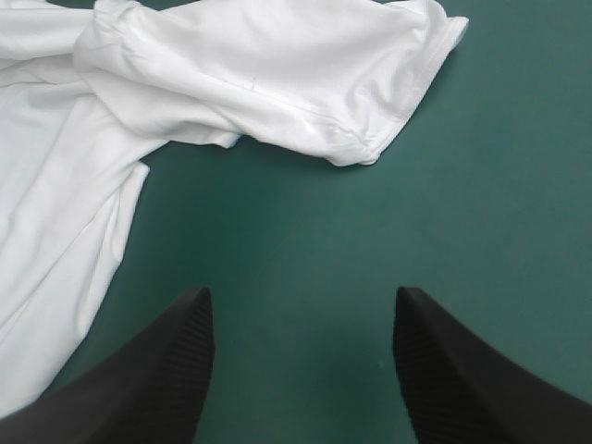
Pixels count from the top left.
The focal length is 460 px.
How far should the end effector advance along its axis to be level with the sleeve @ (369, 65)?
Approx. 10.0in.
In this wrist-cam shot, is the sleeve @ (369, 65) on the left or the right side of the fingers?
That's right.
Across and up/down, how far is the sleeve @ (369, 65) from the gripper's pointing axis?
Go 2.1in to the right and 1.8in up.
